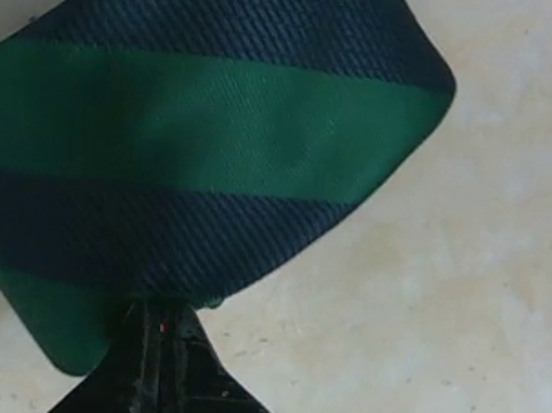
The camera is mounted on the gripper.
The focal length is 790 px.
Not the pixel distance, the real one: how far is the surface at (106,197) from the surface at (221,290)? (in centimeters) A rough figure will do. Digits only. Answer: 3
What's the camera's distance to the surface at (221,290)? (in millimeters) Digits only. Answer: 141
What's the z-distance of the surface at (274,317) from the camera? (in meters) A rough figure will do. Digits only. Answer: 0.22
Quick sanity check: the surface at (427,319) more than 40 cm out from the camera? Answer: No.
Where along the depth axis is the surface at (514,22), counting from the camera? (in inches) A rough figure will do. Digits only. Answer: 9
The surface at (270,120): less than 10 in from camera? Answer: Yes.
